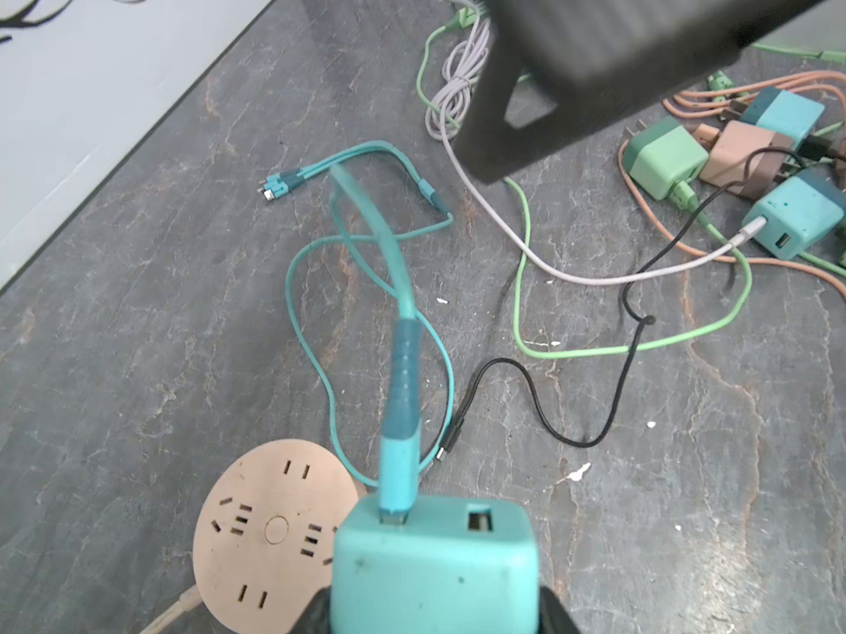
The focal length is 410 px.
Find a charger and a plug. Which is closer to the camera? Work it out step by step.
Charger: pixel (807, 205), depth ≈ 26.8 cm
Plug: pixel (664, 157), depth ≈ 30.8 cm
Comparison: 26.8 < 30.8
Answer: charger
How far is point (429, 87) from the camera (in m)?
0.414
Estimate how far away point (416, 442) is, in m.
0.082
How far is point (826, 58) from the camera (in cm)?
37.8
